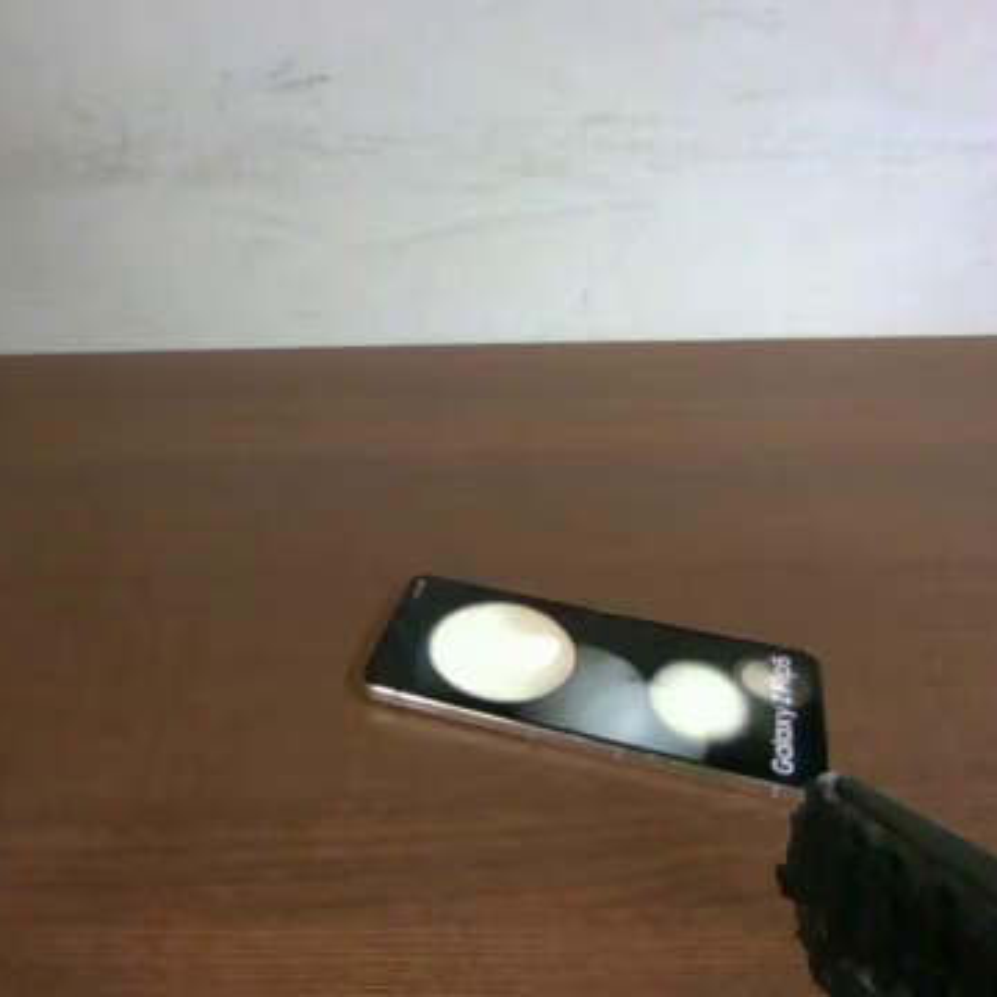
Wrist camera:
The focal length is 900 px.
The span of the phone along its longest direction is seventeen centimetres.
The depth of the phone is thirty-three centimetres.
